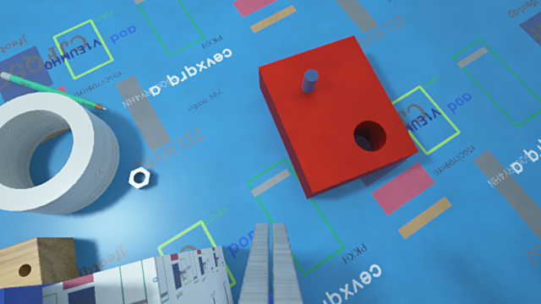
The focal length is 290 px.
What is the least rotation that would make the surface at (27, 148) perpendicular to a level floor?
approx. 0°
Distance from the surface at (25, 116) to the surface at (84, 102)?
approx. 0.056 m
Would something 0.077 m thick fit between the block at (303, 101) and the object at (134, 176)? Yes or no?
yes
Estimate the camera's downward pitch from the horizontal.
approx. 73°
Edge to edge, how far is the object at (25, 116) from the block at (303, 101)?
approx. 0.168 m
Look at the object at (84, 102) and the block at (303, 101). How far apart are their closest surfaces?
approx. 0.173 m
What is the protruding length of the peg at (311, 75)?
approx. 0.023 m
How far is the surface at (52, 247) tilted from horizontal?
approx. 90°
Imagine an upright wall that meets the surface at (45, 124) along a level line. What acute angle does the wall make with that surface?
approx. 0°
